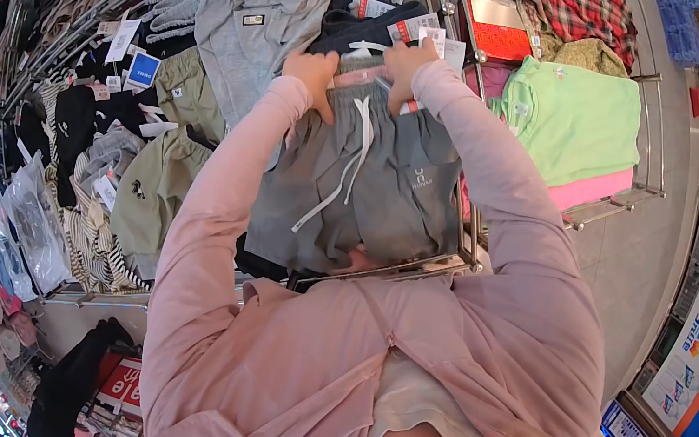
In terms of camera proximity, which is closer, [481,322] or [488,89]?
[481,322]

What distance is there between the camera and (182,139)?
0.45 meters

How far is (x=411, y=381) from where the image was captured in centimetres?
20.0

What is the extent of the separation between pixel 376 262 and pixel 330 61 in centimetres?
40.5

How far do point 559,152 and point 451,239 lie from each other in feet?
1.09

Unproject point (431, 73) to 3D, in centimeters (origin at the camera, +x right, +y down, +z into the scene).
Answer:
(9.9, -17.7, 30.8)

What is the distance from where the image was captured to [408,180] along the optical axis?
1.775 feet

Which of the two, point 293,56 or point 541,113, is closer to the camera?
point 293,56

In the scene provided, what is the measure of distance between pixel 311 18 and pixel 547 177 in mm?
592

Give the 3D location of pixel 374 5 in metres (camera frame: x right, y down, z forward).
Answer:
(0.038, -0.377, 0.402)

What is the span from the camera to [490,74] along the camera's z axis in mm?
510

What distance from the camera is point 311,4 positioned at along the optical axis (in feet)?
1.29

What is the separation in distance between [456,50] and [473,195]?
23.9cm

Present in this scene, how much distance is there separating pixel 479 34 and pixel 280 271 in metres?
0.63

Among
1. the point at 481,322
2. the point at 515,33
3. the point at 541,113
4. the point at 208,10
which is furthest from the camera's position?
the point at 541,113

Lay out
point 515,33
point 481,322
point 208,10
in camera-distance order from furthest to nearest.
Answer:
point 515,33 > point 208,10 > point 481,322

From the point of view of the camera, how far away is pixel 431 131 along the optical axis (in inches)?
16.59

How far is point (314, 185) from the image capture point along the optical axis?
1.729 ft

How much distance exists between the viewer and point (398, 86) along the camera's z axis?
14.12 inches

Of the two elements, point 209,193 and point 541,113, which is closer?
point 209,193

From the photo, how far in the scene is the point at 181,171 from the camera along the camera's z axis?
484mm

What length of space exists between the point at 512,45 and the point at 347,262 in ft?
1.85

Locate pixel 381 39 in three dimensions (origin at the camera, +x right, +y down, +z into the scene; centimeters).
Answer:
(5.1, -30.5, 41.5)
